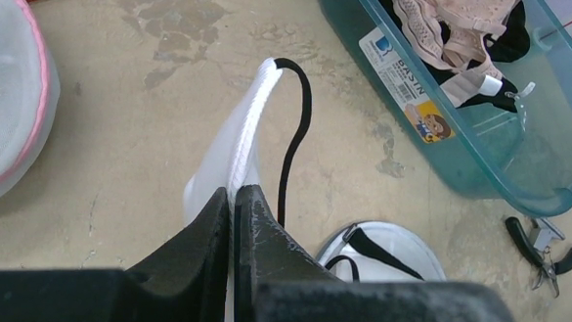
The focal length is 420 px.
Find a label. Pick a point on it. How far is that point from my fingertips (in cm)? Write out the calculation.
Where the fingertips would meet: pixel (240, 194), depth: about 14.8 cm
Label: pixel (404, 87), depth: about 40.4 cm
Forward = object depth - fingertip depth = 40.4 - 14.8 = 25.6 cm
Right of the fingertips: about 14.5 cm
Down from the fingertips: about -5.9 cm
Distance = sqrt(forward^2 + right^2 + down^2) = sqrt(25.6^2 + 14.5^2 + (-5.9)^2) = 30.0 cm
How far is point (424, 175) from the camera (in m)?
0.440
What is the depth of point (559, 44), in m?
0.487
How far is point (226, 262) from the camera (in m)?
0.101
